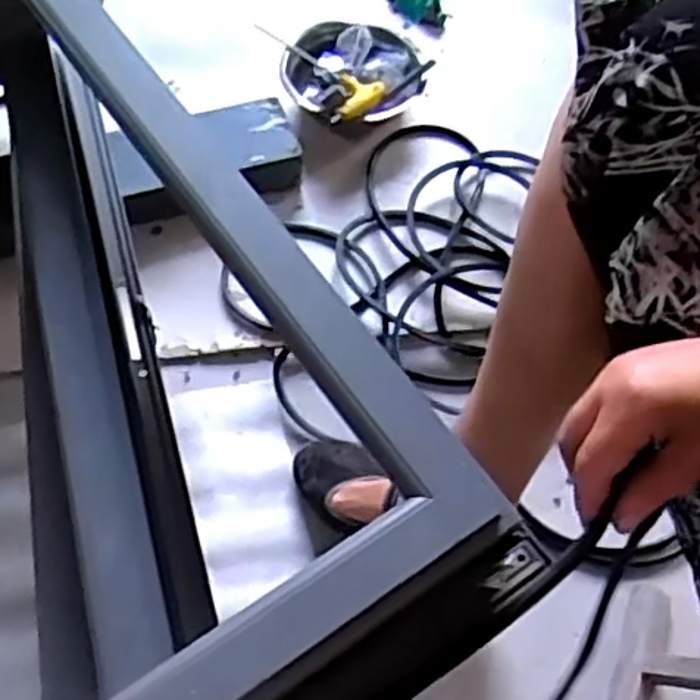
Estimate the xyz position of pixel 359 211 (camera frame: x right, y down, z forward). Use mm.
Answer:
(12, -171, 1029)

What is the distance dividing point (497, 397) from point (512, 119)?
58.9 cm

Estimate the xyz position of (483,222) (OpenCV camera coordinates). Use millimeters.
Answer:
(161, -154, 1019)

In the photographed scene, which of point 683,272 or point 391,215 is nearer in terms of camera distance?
point 683,272

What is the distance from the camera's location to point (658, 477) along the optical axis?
43.4 centimetres

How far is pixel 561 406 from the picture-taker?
62.7 cm

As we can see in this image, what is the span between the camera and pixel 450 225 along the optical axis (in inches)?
40.11

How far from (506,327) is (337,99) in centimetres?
52.6

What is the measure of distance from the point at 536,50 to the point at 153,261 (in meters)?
0.585

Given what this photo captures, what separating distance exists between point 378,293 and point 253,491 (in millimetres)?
279

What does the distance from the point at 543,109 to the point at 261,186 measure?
15.12 inches

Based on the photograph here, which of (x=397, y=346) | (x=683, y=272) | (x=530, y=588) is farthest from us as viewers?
(x=397, y=346)

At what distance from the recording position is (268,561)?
2.655 feet

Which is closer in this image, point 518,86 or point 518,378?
point 518,378

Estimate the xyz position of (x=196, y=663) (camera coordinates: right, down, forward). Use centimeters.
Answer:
(-6.7, 13.8, 35.8)

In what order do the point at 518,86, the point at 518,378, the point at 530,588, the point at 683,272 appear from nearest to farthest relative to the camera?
the point at 530,588 → the point at 683,272 → the point at 518,378 → the point at 518,86

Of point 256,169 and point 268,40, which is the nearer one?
point 256,169

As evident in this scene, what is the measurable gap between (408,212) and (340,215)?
3.31 inches

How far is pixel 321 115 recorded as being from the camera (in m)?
1.049

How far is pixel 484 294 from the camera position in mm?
961

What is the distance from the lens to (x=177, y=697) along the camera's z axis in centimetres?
34.8

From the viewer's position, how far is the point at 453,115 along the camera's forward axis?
112.4 cm

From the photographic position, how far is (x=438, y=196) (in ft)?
3.408
